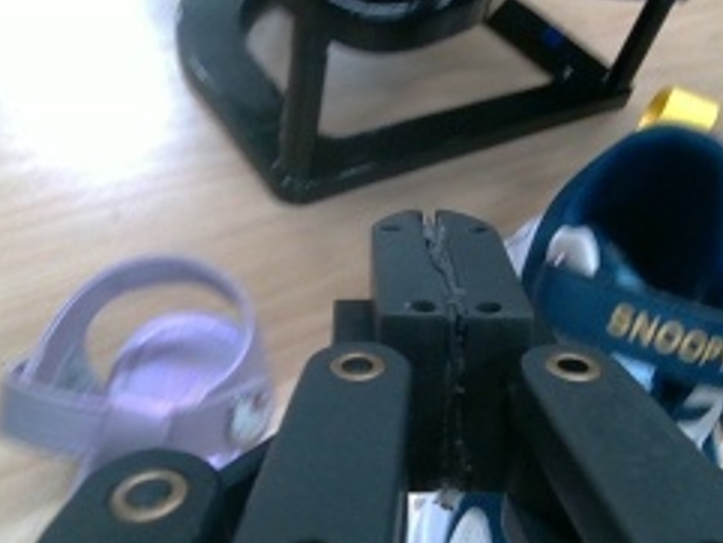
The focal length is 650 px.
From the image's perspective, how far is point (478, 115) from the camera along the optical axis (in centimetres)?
37.8

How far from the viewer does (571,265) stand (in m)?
0.195

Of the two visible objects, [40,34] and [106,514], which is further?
[40,34]

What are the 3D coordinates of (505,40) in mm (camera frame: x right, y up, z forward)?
(104, 166, 465)

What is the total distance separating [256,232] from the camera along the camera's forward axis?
304 millimetres

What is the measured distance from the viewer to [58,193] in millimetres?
299

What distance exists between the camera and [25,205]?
29.1 centimetres

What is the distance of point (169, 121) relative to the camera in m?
0.344

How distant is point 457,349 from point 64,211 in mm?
257

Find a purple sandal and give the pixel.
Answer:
(157, 379)

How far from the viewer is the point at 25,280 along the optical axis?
0.872 feet

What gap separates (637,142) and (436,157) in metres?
0.140

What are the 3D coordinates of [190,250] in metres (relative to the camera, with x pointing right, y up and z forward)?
(-0.075, 0.009, 0.290)

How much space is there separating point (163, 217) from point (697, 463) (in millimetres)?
272

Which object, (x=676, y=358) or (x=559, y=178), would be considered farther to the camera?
(x=559, y=178)

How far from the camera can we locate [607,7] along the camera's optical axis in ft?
1.760

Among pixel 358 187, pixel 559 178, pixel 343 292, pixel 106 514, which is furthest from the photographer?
pixel 559 178

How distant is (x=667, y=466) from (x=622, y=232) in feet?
0.670
